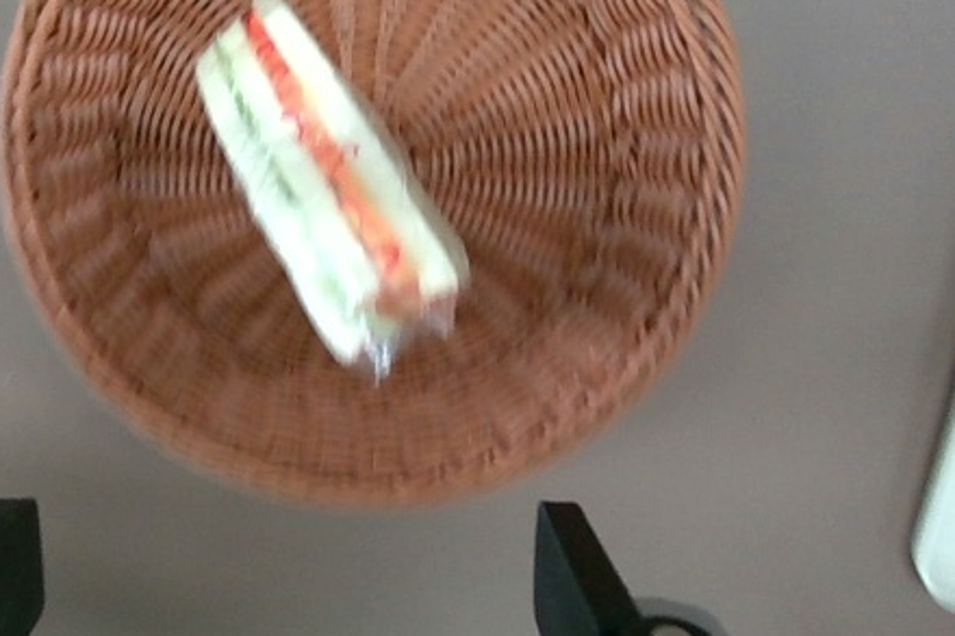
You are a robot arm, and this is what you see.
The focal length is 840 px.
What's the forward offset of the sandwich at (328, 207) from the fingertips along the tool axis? approximately 13.1 centimetres
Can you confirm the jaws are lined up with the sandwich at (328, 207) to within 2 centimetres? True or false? false
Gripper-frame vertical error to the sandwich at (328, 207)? 4.3 centimetres up
